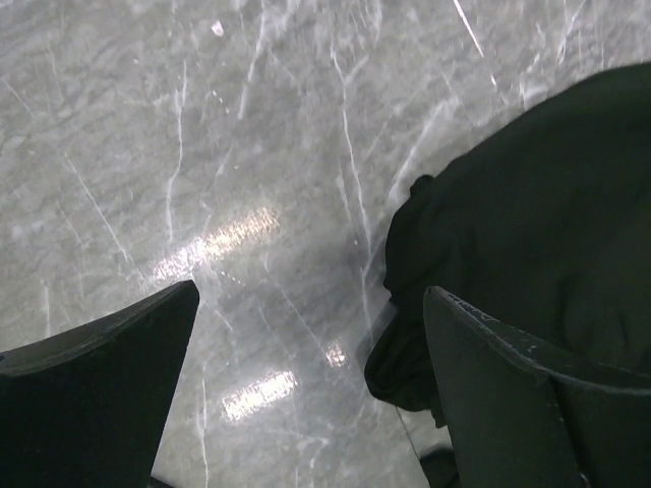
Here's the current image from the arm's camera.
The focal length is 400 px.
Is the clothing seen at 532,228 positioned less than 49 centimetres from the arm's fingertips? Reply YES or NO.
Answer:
YES
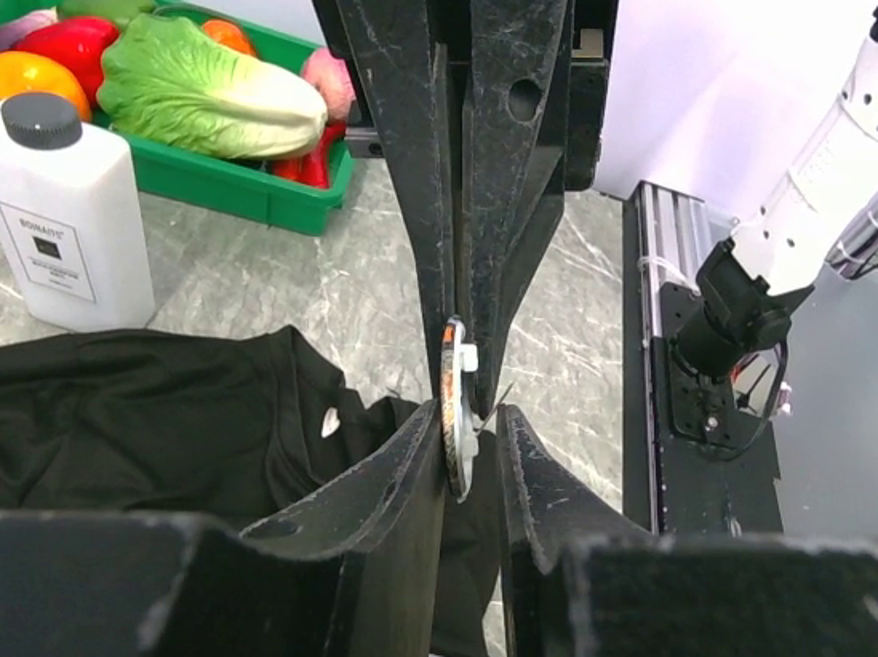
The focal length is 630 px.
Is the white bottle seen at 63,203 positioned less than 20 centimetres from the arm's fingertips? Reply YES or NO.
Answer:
NO
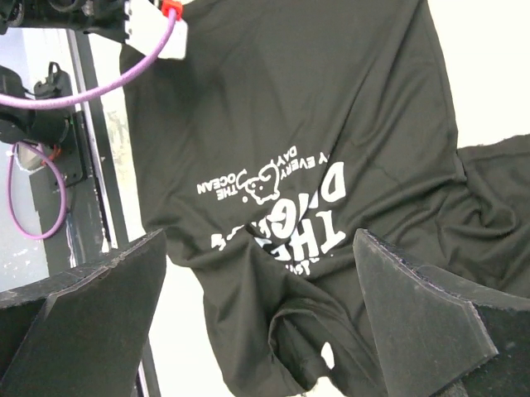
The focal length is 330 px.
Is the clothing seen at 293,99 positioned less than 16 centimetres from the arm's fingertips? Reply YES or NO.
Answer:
NO
